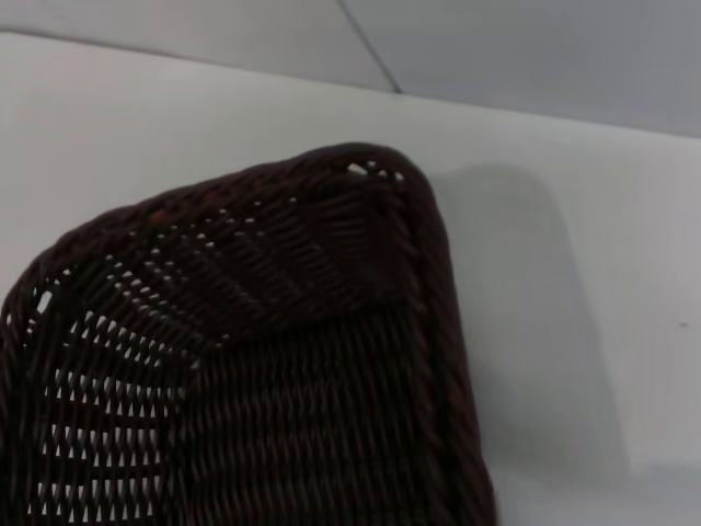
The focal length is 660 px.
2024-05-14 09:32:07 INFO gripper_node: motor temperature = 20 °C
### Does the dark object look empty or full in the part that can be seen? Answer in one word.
Empty

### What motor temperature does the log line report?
20 °C

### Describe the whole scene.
A dark brown wicker basket sits on a plain white surface, partly cut off by the left and bottom edges of the photo. It casts a soft shadow to its right. Behind it is a pale grey upright surface with a seam in it.

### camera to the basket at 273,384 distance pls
14 inches.

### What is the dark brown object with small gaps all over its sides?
A woven wicker basket

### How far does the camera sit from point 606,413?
11 inches.

